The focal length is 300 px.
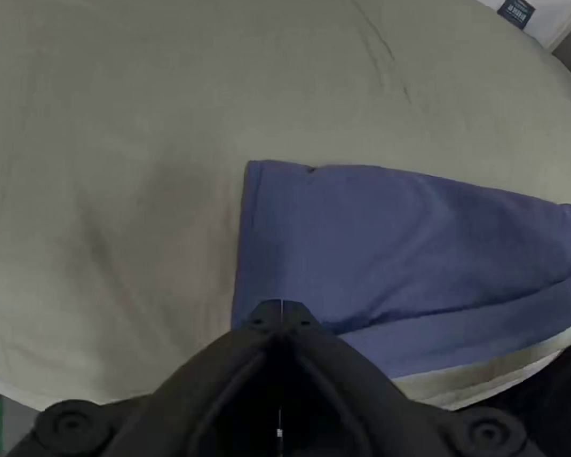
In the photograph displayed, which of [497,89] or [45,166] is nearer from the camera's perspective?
[45,166]

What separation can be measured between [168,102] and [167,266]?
13.2cm

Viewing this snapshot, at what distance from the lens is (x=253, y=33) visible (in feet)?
0.907

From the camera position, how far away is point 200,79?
0.235 metres

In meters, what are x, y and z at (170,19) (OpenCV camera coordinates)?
(-0.124, -0.217, 0.252)

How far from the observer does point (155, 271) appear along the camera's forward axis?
178mm

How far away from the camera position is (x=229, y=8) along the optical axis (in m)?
0.282

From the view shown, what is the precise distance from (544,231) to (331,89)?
33.0cm

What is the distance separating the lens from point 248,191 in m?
0.214

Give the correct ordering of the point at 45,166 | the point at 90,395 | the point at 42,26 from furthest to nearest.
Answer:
the point at 42,26 → the point at 45,166 → the point at 90,395

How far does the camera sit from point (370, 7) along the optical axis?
38.1cm

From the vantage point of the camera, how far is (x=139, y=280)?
173 millimetres

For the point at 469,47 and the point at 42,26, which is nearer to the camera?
the point at 42,26

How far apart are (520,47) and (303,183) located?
986 millimetres

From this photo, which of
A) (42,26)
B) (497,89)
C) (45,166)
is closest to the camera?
(45,166)

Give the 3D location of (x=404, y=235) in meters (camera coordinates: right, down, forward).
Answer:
(0.096, 0.007, 0.233)

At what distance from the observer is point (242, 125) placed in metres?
0.232

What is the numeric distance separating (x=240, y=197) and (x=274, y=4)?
0.278 meters

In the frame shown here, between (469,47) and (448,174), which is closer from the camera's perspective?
(448,174)

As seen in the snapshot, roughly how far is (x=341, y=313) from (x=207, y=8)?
0.338 m

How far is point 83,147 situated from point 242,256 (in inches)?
5.58

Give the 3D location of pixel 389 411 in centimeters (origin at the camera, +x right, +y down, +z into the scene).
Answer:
(2.3, 4.2, 5.8)

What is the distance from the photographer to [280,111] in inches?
9.76
